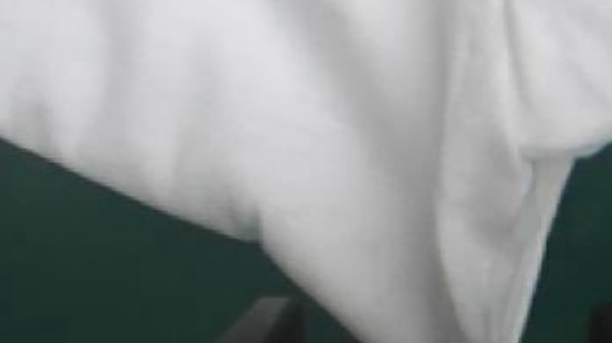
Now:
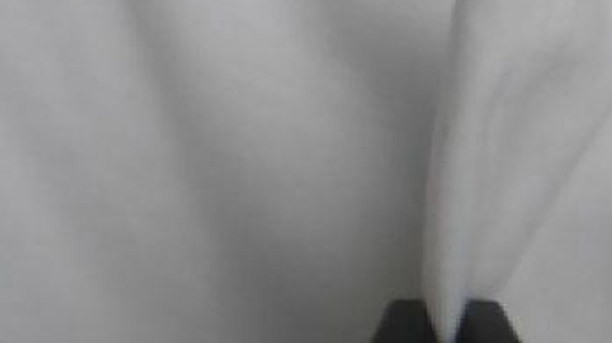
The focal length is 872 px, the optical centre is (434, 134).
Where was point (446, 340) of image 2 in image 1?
on the gripper
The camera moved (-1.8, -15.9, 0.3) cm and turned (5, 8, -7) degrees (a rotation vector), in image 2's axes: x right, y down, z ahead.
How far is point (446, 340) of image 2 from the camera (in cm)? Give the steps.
Same point in image 1: it moves with the camera, so can't triangulate
Depth by eye ≈ 10.6 cm
